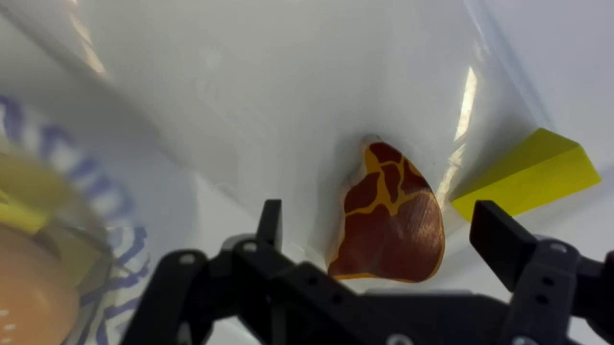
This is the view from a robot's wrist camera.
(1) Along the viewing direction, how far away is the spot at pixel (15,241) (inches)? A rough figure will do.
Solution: 5
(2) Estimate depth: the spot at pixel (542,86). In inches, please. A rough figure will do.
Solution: 7
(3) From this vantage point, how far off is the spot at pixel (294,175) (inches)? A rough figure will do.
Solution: 7
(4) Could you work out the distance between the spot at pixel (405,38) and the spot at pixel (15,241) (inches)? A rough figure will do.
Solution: 7
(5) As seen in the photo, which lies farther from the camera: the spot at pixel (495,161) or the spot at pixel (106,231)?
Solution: spot at pixel (495,161)
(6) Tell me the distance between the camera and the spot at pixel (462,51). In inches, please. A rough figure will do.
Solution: 6
